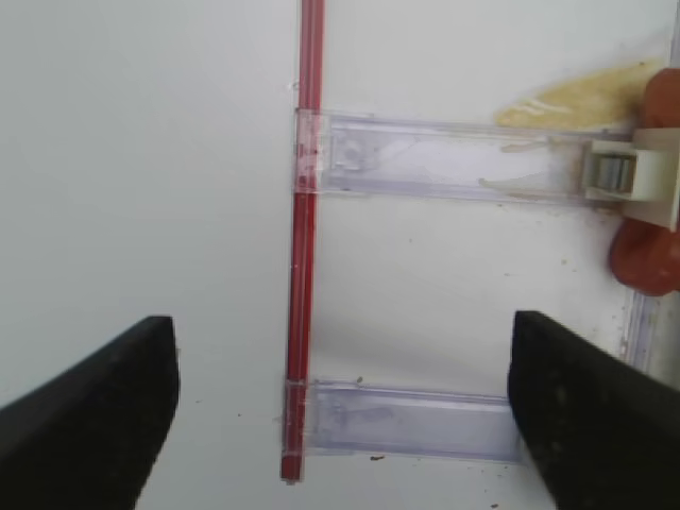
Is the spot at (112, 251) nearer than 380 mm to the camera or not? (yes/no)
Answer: Yes.
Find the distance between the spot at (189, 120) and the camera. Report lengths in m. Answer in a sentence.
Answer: From where the picture was taken, the spot at (189, 120) is about 0.245 m away.
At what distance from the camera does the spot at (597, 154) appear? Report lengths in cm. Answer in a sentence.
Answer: The depth of the spot at (597, 154) is 23.0 cm.
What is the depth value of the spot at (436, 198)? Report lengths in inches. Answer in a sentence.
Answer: The depth of the spot at (436, 198) is 9.8 in.
